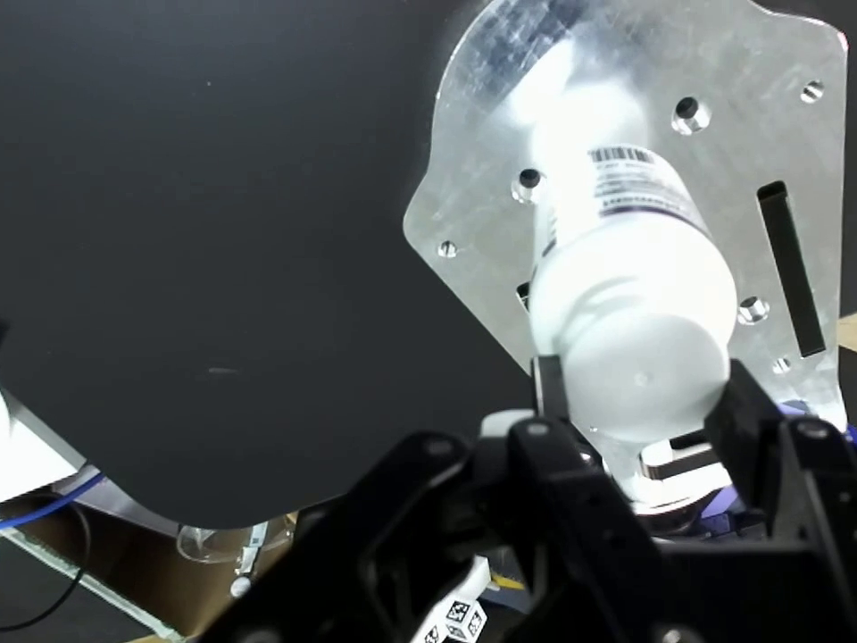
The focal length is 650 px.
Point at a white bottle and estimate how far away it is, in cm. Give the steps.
Location: (631, 304)
Edge pixels: (531, 284), (736, 303)
Apparent span = √((736 - 531)² + (303 - 284)²) = 206 px
True span ≈ 5.3 cm
Depth = focal length × true span / apparent span = 650 × 5.3 / 206 = 16.7 cm
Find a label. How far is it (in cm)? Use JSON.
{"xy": [623, 181], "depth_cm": 18.8}
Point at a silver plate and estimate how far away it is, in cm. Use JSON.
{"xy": [722, 52], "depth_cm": 24.6}
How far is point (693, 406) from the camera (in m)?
0.16
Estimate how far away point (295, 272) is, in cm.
31.8
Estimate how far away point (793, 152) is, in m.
0.27
